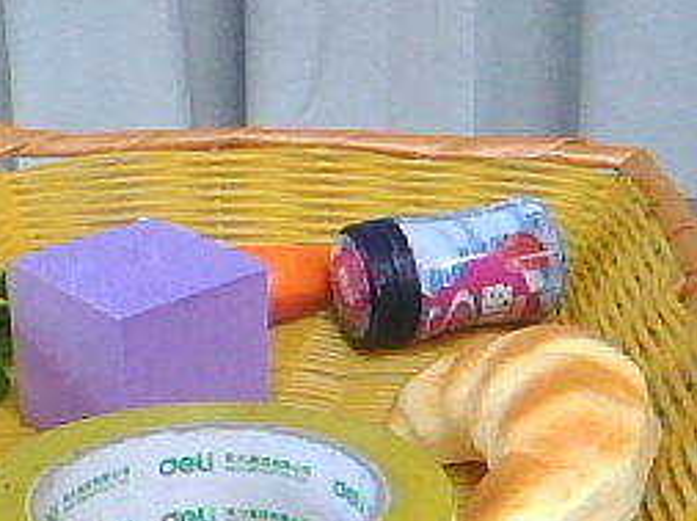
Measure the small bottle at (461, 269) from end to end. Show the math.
Actual size ~ 8.6 cm
Edges: (334, 290), (566, 253)
Size in pixels = sqrt((566 - 334)**2 + (290 - 253)**2) = 235 px
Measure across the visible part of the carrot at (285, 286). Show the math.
Actual size ~ 3.1 cm
Edges: (285, 243), (285, 321)
Size in pixels = 321 - 243 = 78 px
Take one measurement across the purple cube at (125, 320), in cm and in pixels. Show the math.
Actual size ~ 8.1 cm
Edges: (14, 334), (265, 303)
Size in pixels = sqrt((265 - 14)**2 + (334 - 303)**2) = 253 px
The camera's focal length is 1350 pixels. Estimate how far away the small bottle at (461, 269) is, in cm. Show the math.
Depth = focal length * actual size / size in pixels = 1350 * 8.6 / 235 = 49.4 cm
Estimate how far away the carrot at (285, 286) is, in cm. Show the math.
Depth = focal length * actual size / size in pixels = 1350 * 3.1 / 78 = 53.7 cm
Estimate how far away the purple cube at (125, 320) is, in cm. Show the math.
Depth = focal length * actual size / size in pixels = 1350 * 8.1 / 253 = 43.2 cm
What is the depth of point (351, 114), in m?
0.717
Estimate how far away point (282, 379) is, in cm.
48.2
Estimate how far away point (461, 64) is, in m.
0.699
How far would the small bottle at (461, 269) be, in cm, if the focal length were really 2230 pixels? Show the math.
Depth = focal length * actual size / size in pixels = 2230 * 8.6 / 235 = 81.6 cm
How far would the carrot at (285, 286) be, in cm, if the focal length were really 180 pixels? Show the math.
Depth = focal length * actual size / size in pixels = 180 * 3.1 / 78 = 7.2 cm
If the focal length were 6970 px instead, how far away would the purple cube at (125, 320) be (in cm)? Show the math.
Depth = focal length * actual size / size in pixels = 6970 * 8.1 / 253 = 223.2 cm
